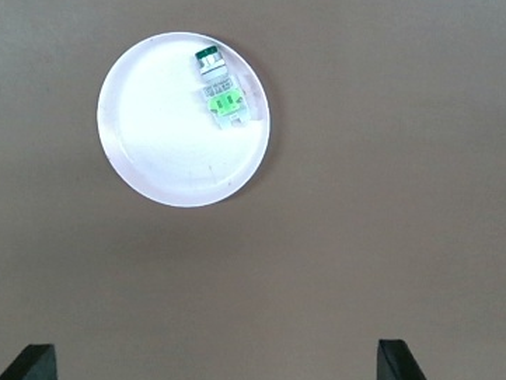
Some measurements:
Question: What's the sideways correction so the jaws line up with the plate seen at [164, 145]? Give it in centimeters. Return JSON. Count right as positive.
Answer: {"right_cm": -8.9}

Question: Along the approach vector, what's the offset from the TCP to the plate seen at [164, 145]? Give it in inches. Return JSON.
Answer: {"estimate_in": 16.9}

